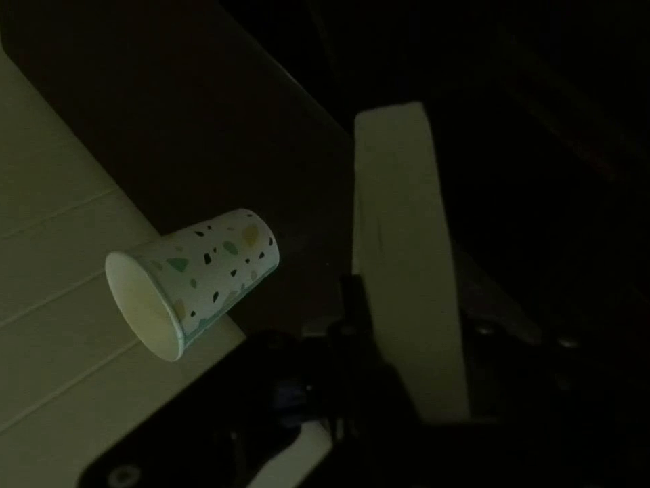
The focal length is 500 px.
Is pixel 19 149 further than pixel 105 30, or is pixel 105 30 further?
pixel 19 149

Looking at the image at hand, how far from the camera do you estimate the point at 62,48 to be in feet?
1.615

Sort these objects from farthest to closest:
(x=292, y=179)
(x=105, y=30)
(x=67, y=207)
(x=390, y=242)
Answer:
(x=67, y=207) > (x=105, y=30) > (x=292, y=179) > (x=390, y=242)

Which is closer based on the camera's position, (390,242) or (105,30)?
(390,242)

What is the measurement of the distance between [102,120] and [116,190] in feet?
0.272

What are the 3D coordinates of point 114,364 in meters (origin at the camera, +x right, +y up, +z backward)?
(-0.197, -0.113, -0.454)

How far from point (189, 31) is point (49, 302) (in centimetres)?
28.9

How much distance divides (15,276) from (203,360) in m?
0.197

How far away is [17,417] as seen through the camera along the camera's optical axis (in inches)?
15.94

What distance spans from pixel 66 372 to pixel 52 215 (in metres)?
0.174

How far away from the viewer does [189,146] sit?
41.8cm

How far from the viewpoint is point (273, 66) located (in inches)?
12.33

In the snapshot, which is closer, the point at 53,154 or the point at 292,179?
the point at 292,179

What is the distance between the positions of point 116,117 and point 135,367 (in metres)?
0.243

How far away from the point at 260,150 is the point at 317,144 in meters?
0.059

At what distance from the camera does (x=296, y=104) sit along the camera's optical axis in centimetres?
31.4

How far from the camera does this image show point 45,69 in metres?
0.544

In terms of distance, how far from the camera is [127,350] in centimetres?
46.6

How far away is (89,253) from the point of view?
0.504m

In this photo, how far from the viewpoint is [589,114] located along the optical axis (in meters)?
0.446

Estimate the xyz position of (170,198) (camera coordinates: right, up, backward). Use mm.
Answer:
(-152, 44, -482)

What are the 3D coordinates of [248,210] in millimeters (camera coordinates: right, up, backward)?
(-61, 27, -396)

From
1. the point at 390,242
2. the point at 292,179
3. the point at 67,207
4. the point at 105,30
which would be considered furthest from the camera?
the point at 67,207
